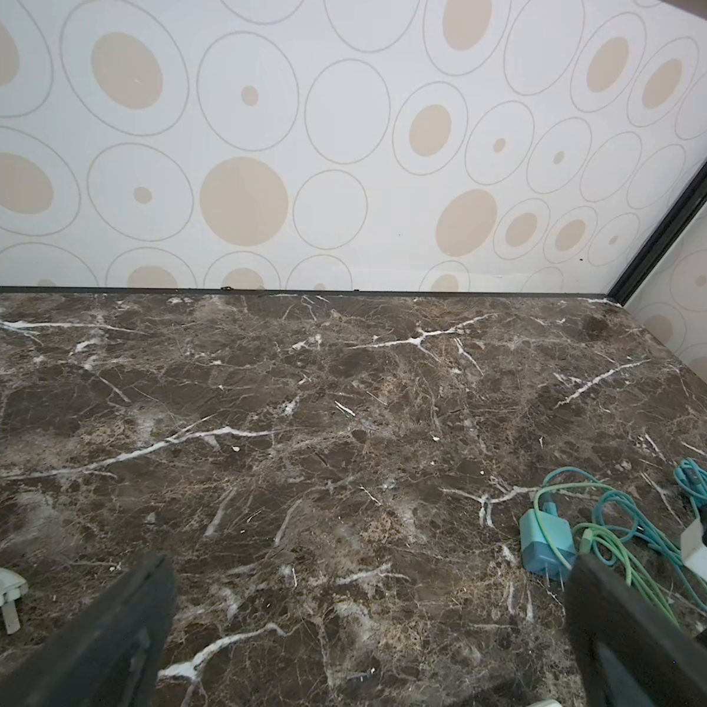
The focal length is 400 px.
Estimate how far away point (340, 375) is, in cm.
46.2
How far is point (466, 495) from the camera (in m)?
0.391
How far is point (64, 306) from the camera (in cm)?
42.9
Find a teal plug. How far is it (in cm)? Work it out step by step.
Location: (539, 558)
Endpoints: (521, 548), (572, 536)
Size in pixels = √((572 − 521)² + (548 − 536)²) = 52 px
Actual size ≈ 4.8 cm
Distance from the camera = focal length × actual size / size in pixels = 400 × 4.8 / 52 = 36.9 cm
